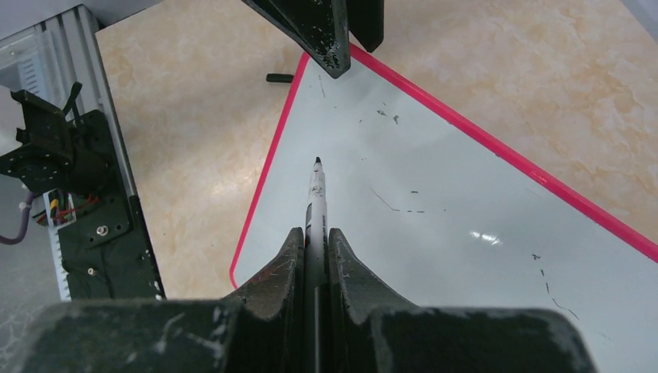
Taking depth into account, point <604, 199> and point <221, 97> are 0.506 m apart.
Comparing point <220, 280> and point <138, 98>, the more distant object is point <138, 98>.
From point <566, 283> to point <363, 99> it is 0.153 m.
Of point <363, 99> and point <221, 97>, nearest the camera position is point <363, 99>.
